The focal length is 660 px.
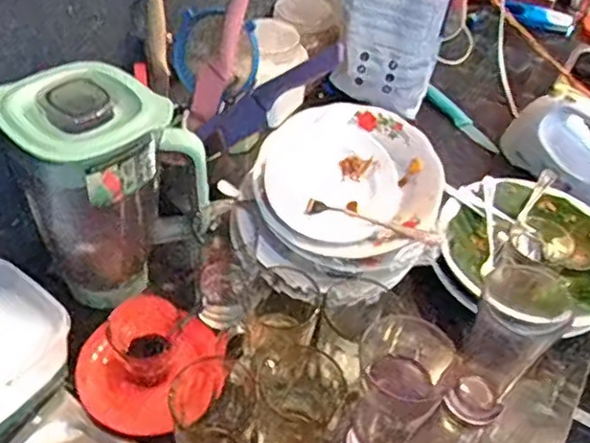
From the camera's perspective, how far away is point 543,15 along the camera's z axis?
1.294 metres

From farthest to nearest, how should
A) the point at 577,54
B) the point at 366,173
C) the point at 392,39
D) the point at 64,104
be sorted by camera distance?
the point at 577,54 → the point at 392,39 → the point at 366,173 → the point at 64,104

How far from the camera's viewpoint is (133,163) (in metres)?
0.592

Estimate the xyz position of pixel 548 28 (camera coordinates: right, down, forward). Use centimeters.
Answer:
(49.7, -37.9, 130.4)

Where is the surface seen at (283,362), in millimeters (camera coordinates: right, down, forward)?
(-10, 133, 616)

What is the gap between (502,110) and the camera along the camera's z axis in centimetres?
111.3

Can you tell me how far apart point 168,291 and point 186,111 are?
0.229m

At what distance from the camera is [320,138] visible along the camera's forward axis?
2.547ft

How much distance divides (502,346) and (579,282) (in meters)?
0.136

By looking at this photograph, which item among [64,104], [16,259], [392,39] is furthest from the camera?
[392,39]

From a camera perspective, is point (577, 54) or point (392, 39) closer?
point (392, 39)

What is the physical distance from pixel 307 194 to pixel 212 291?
0.502ft

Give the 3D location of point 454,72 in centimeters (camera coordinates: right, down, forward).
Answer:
(27.5, -25.7, 114.0)

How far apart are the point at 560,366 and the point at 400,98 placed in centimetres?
46.4

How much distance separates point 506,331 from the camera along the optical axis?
73.2 cm

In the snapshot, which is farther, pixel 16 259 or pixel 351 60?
pixel 351 60

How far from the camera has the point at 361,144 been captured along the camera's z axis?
0.784 meters

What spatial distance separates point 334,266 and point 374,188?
11.0cm

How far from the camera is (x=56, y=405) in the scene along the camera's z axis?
2.163 ft

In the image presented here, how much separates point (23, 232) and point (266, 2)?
52.4cm

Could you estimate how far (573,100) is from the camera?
913 millimetres

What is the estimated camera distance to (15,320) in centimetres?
69.0
